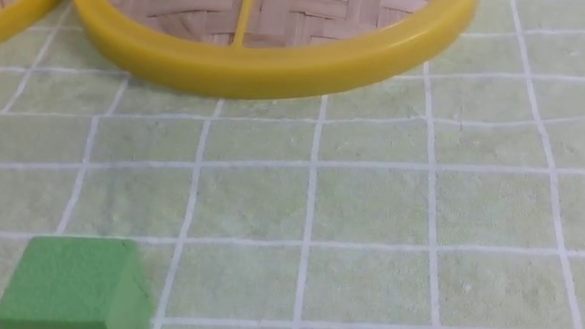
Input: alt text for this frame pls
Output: A green block and yellow-rimmed woven items on a pale green cloth with a white grid.
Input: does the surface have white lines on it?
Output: Yes, white lines cross it in a grid pattern.
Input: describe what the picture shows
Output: A close view of a light green surface with white grid lines, with a green block at the lower left and part of a round yellow-rimmed object with a woven inside at the top.
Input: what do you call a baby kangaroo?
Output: A joey
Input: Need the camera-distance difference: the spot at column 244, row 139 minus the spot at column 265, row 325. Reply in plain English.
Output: Depth difference is 6.9 cm.
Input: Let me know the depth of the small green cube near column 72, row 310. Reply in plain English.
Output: Close to 23.6 cm.
